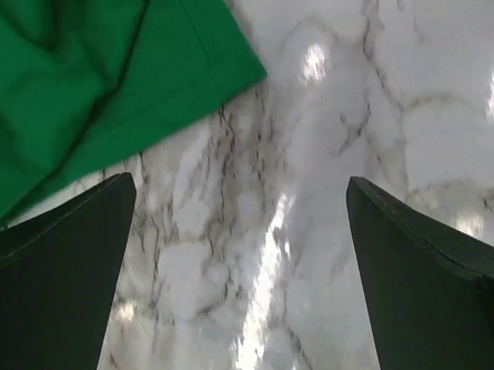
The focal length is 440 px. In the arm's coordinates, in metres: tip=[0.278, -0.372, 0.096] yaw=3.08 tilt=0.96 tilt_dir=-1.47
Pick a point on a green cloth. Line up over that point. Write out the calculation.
Green cloth: at (48, 61)
Going straight down, the gripper lands at: (275, 179)
Error right in the picture ≈ -0.107 m
Error up in the picture ≈ 0.060 m
Picture right, in the arm's axes = (cos(yaw), sin(yaw)) = (cos(3.08), sin(3.08)) = (-0.998, 0.062)
Picture up, in the arm's axes = (-sin(yaw), cos(yaw)) = (-0.062, -0.998)
Move = error right · picture right + error up · picture up = -0.107 · (-0.998, 0.062) + 0.060 · (-0.062, -0.998) = (0.103, -0.067) m
Goal = tip + move = (0.278, -0.372) + (0.103, -0.067) = (0.381, -0.439) m
Length of the move = √(0.103² + (-0.067)²) = 0.123 m
Already lined up (within 0.02 m)? 0.123 ≥ 0.02, so no
